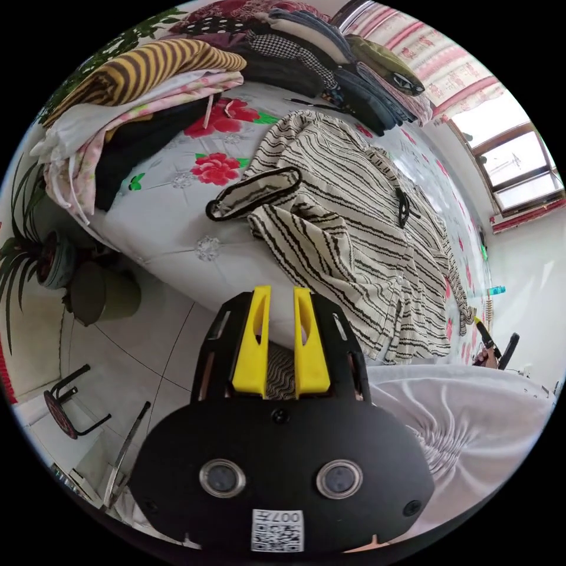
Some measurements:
At what distance from the camera does pixel 210,216 appear? Answer in centimetres.
Answer:
about 18.9 centimetres
how far between pixel 369,183 and pixel 412,323
Answer in centimetres.
Answer:
about 31.7 centimetres
Tell me how far into the scene pixel 216,173 sits, measured from the camera. Answer in centimetres.
Answer:
about 21.4 centimetres
Pixel 407,358 is how far from pixel 210,216? Answer in centimetres.
Answer:
about 42.8 centimetres
How far is pixel 216,173 to pixel 191,259? Answer in centimetres.
Answer:
about 14.8 centimetres
How far away does pixel 265,275 sit from the point where this was shot? Answer in centimetres.
Answer:
about 21.2 centimetres
I want to know how far pixel 369,183 is from the camera. Answer in centimetres.
Answer:
about 30.3 centimetres
Is pixel 191,259 out past 40 centimetres from the camera? Write 1 for yes and 0 for no.
Answer:
0
